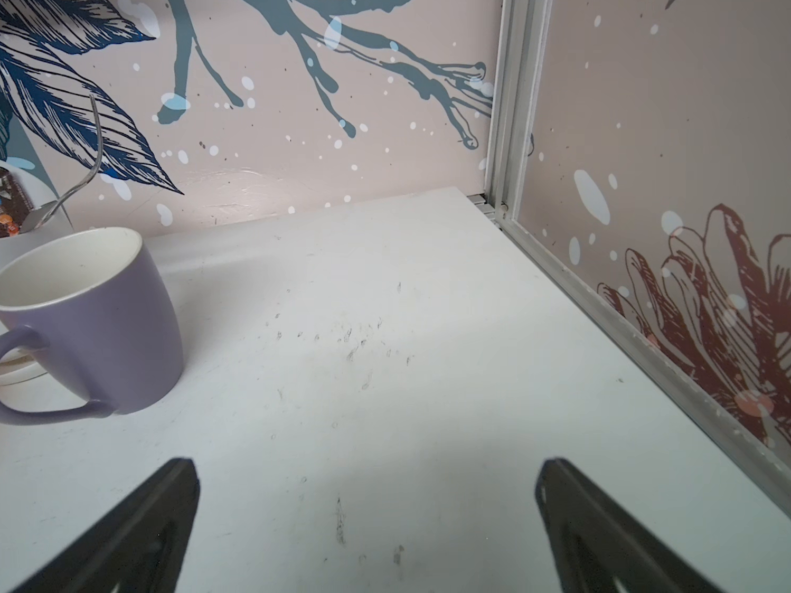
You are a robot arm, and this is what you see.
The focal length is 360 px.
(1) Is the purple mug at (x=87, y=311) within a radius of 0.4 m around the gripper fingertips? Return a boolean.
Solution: True
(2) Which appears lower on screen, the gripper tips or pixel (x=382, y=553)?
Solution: Pixel (x=382, y=553)
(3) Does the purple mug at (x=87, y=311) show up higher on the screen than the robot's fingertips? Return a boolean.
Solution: True
